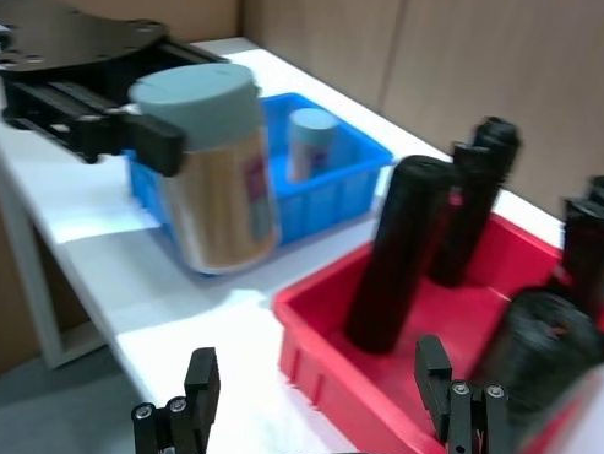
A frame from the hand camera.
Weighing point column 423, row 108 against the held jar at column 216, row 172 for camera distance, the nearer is the held jar at column 216, row 172.
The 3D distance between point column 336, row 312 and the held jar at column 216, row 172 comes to 23.0 cm.
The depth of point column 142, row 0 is 78.2 cm.
